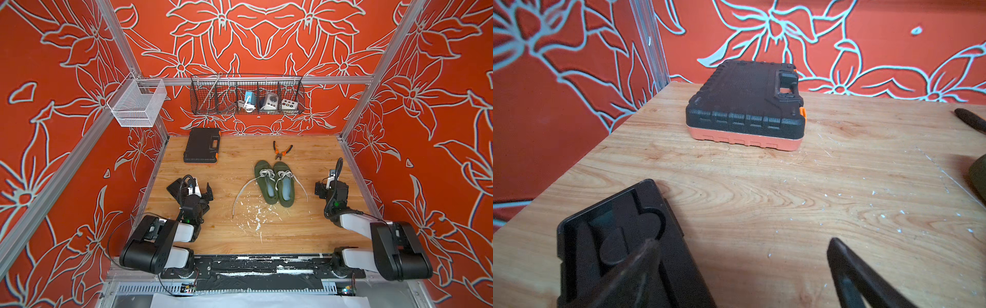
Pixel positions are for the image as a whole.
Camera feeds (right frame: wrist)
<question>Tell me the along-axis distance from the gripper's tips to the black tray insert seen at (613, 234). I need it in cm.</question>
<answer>4.4</answer>
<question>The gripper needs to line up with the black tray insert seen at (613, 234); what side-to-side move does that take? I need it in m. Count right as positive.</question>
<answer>-0.116</answer>
